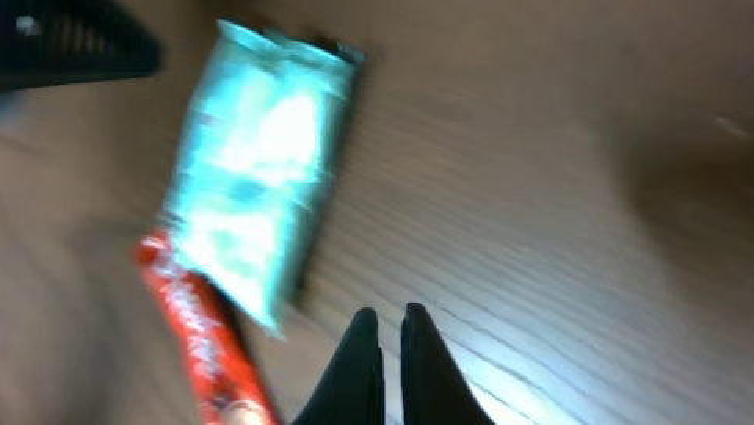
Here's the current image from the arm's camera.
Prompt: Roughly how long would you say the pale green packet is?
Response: Roughly 0.120 meters

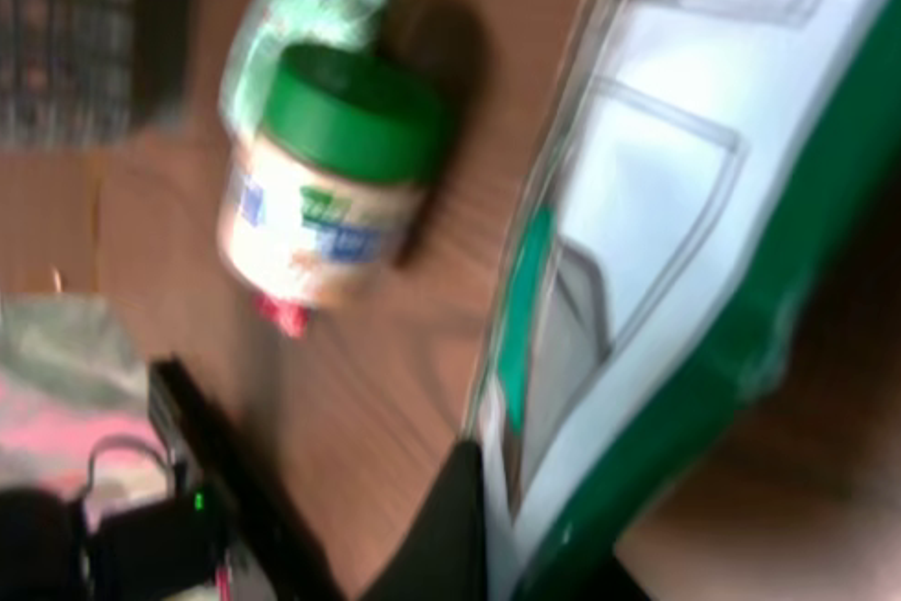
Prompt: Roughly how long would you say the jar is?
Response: Roughly 0.096 meters

